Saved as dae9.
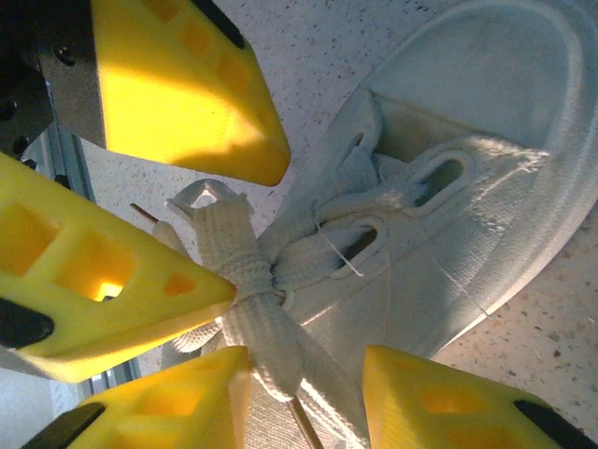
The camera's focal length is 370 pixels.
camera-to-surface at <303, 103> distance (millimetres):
223
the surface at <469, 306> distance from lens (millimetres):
110
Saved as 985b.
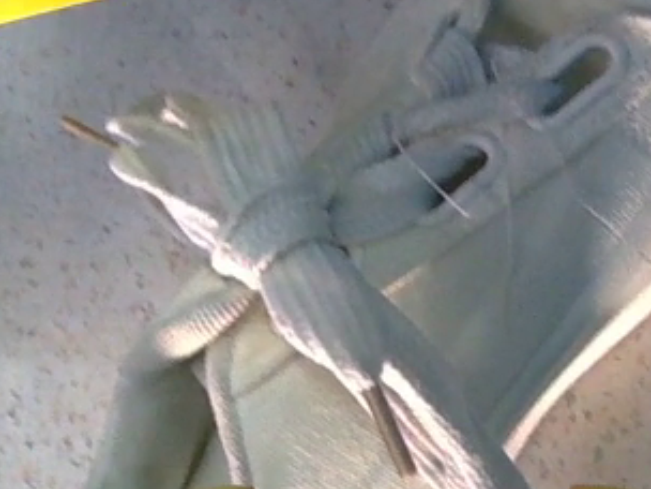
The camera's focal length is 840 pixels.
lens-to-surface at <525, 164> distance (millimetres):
162
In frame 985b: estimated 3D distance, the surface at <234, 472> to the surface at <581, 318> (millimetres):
75
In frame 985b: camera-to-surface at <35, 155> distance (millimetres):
352
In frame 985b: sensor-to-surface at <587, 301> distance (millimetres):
166
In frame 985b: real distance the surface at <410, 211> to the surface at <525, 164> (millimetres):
25
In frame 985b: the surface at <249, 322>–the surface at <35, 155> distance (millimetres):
222
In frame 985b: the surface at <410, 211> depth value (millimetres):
164
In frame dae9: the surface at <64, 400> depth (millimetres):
367
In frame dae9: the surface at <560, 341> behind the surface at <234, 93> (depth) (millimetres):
30
